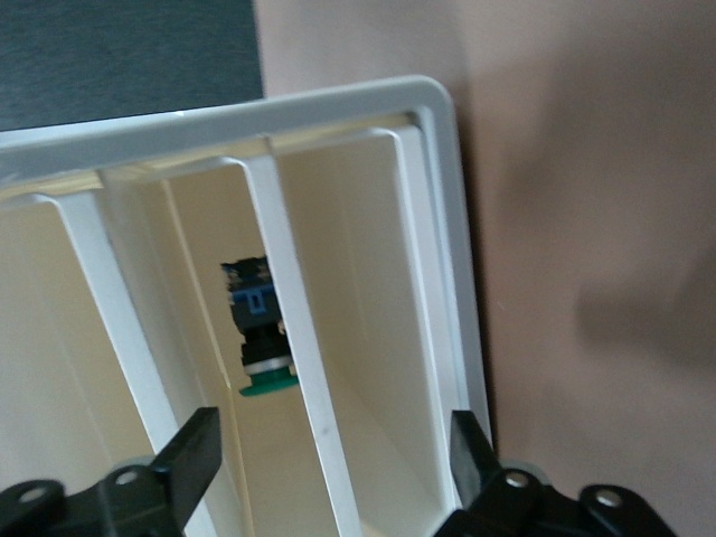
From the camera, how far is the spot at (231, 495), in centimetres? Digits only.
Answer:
25
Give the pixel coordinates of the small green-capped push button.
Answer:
(260, 335)
